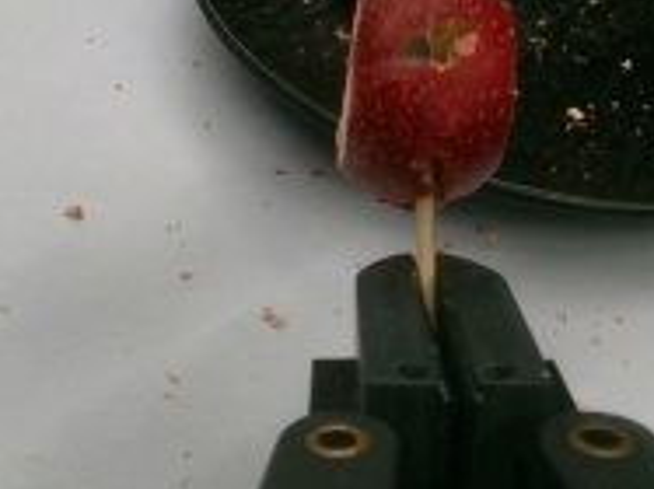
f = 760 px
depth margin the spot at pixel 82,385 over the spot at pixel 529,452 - 7.8 cm
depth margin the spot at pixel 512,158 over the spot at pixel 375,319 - 9.0 cm
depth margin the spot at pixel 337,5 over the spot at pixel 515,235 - 3.9 cm
